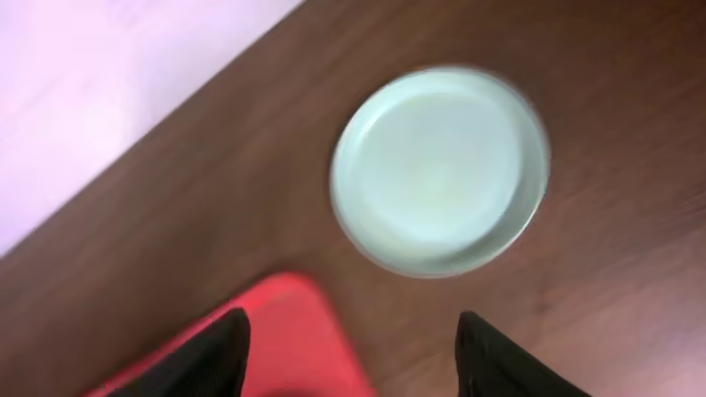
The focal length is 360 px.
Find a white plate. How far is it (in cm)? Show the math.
Pixel: (439, 167)
Edge pixels: (383, 264), (495, 78)
Apparent span = sqrt((495 - 383)**2 + (264 - 78)**2) = 217 px
Physical span ~ 19.2 cm
Depth = focal length * physical span / apparent span = 360 * 19.2 / 217 = 31.9 cm
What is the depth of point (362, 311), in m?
0.34
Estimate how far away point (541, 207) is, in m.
0.30
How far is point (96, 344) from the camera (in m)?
0.45
